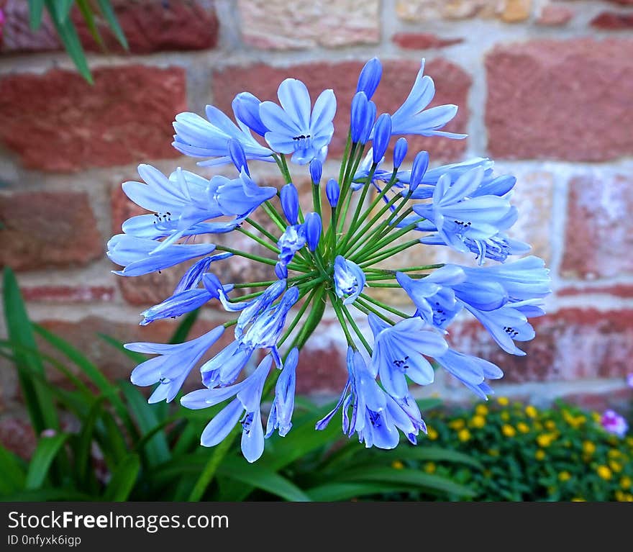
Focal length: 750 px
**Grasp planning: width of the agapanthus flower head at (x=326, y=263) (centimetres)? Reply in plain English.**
Best guess: 16.9 centimeters.

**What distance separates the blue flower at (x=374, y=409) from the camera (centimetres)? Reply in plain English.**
Roughly 27.4 centimeters.

